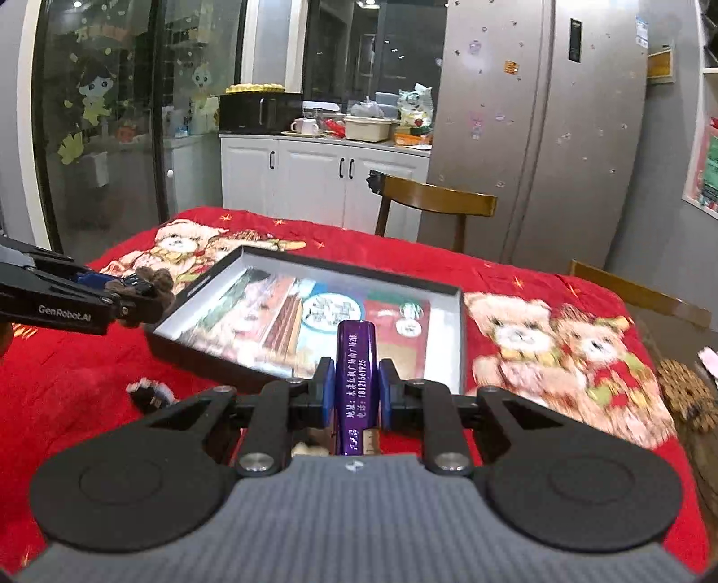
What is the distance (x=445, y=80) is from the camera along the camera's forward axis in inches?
44.01

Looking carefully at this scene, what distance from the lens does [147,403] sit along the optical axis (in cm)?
24.0

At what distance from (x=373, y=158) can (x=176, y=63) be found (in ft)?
4.420

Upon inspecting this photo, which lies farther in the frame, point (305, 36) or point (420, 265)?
point (305, 36)

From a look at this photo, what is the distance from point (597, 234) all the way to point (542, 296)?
42.13 inches

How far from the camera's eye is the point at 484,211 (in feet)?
3.367

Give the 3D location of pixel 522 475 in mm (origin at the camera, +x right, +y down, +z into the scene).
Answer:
(30, 35, 48)

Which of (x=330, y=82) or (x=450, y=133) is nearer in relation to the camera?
(x=450, y=133)

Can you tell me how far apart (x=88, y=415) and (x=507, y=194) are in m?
1.460

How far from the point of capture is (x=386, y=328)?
39.0 centimetres

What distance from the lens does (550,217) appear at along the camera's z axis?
123.7 cm

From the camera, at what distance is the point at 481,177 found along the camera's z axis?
4.163ft

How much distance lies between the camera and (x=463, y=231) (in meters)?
1.154

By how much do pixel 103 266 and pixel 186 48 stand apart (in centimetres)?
183.9

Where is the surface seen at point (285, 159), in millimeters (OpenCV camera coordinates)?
(-415, -747, 1856)

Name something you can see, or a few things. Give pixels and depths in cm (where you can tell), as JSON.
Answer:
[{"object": "brown clip", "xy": [155, 280], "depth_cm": 22.6}, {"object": "purple lighter", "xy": [356, 358]}, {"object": "black box", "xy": [444, 292], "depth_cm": 42.8}, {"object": "brown mat", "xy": [682, 395]}]

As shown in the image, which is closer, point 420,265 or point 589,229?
point 420,265

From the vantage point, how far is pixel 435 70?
175.4 cm
